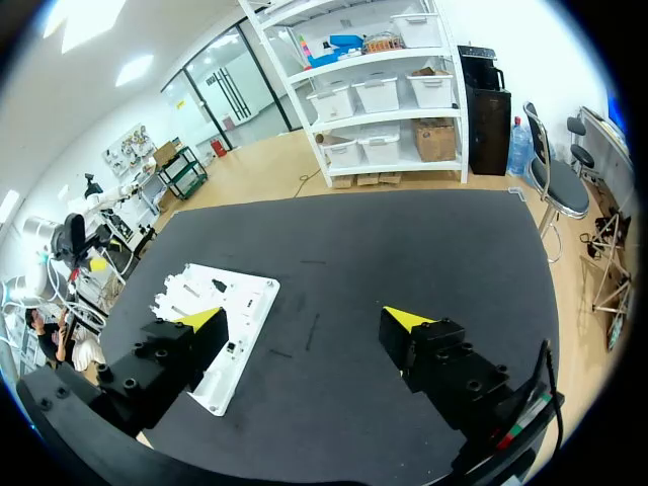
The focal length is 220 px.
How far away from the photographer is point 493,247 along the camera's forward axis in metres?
0.243

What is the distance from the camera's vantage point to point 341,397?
20.2 cm

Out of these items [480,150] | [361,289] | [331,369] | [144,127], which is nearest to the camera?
[331,369]

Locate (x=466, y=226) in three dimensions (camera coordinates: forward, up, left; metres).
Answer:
(0.290, 0.018, -0.256)

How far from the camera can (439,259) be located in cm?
27.6

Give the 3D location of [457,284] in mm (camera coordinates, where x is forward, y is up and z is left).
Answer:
(240, -65, -198)

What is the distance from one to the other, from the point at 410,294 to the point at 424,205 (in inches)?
7.12

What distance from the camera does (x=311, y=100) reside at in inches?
47.82

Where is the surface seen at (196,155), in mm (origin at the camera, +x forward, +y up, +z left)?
(3605, 1622, 2291)

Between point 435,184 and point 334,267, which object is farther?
point 435,184

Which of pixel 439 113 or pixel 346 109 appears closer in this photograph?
pixel 439 113

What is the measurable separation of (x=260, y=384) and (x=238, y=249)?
30.0cm

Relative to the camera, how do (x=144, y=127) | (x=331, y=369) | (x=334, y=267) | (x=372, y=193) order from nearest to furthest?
(x=331, y=369)
(x=334, y=267)
(x=372, y=193)
(x=144, y=127)

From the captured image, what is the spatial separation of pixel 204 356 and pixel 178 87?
14.536 feet

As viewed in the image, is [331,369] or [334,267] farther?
[334,267]

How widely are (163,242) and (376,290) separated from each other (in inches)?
30.13

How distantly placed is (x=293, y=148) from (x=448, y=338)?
2761mm

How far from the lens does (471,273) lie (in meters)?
0.239

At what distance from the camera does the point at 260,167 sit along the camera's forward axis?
8.122 feet

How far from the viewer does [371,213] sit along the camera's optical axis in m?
0.392

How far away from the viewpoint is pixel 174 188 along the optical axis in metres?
2.751

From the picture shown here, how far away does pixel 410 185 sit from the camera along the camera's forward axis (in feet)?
4.512

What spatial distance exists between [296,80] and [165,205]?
120.25 inches
